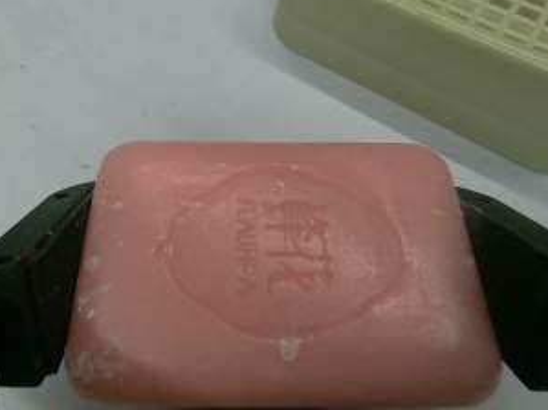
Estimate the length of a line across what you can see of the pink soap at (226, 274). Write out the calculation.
Physical size ~ 7.1 cm
Edges: (79, 274), (475, 274)
Size in the image = 475 - 79 = 396 px
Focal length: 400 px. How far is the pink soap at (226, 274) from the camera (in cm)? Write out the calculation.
Distance from the camera = focal length * physical size / size in the image = 400 * 7.1 / 396 = 7.2 cm
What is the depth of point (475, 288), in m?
0.071
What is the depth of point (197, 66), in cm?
14.8
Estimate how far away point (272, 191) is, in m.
0.076
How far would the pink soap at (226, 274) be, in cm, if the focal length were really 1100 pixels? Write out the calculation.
Distance from the camera = focal length * physical size / size in the image = 1100 * 7.1 / 396 = 19.7 cm
